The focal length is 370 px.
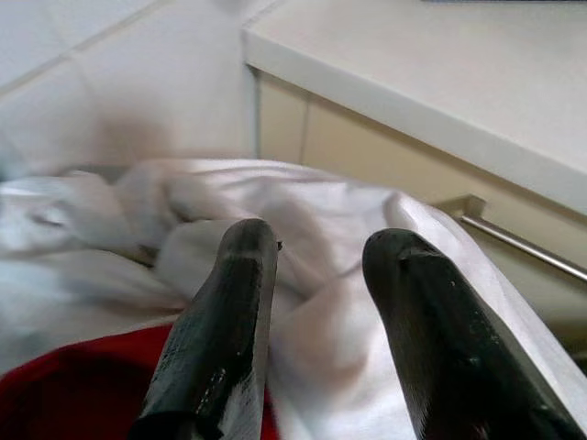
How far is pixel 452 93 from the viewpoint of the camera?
294 millimetres

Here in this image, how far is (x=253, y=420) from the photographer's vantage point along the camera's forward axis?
66 mm

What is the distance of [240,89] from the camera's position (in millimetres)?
361

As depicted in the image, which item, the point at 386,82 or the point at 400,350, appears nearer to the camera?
the point at 400,350

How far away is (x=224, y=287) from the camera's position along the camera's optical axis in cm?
6.8

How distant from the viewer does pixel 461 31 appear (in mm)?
347

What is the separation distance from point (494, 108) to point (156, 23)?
25.5 cm

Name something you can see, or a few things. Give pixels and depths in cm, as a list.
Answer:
- cream counter [440, 74]: 30.6 cm

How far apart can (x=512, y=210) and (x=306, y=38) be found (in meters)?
0.23

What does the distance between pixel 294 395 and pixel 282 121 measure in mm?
338

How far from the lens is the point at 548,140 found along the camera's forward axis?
271 mm

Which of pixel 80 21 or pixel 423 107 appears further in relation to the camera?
pixel 423 107

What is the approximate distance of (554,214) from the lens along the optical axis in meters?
0.30

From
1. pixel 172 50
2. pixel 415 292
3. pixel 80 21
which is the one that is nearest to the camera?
pixel 415 292

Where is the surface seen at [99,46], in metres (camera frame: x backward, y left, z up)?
(-0.219, 0.114, 0.100)

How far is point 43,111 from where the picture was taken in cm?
20.8

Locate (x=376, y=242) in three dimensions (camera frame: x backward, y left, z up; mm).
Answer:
(-90, -20, -6)
